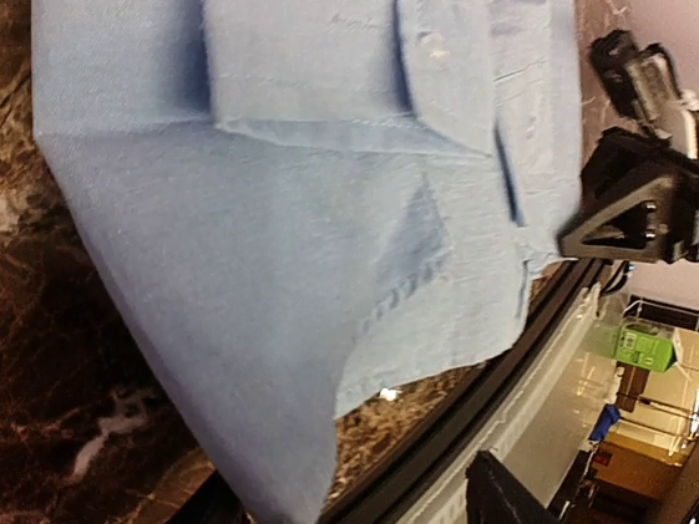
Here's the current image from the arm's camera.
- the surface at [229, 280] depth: 4 in
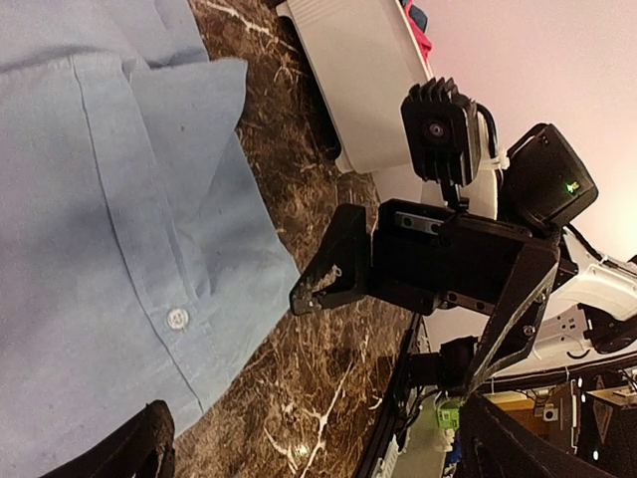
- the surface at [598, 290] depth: 10 in
